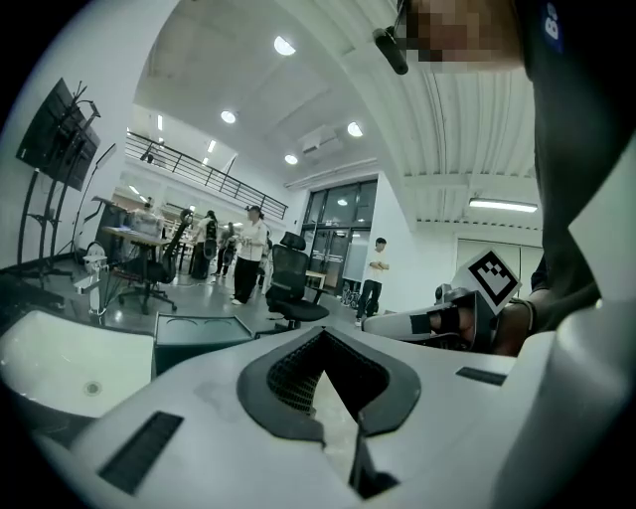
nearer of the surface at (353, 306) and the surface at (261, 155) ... The surface at (353, 306).
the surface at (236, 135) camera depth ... 4.38 m.
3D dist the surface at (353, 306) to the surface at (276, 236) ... 4.42 m.
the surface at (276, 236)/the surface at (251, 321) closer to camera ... The surface at (251, 321).
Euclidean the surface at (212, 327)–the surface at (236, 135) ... 6.86 m.
